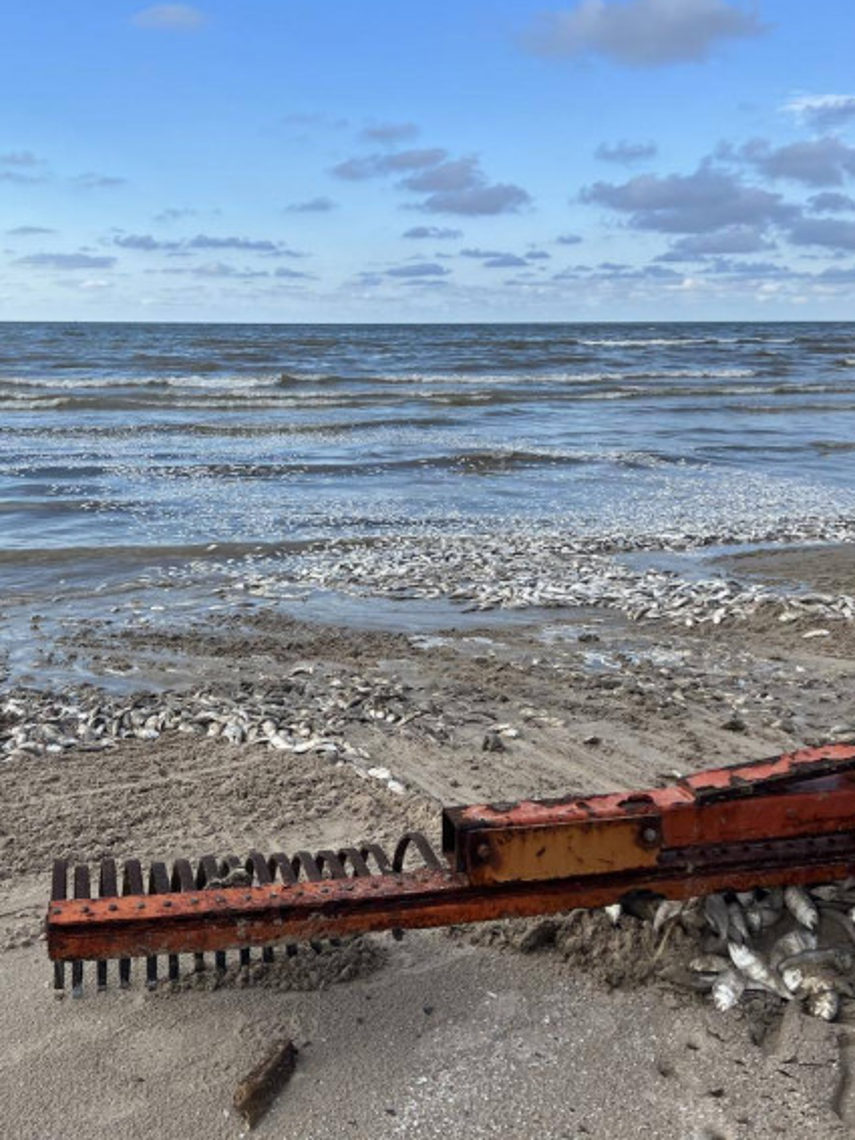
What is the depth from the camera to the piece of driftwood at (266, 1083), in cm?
323.0
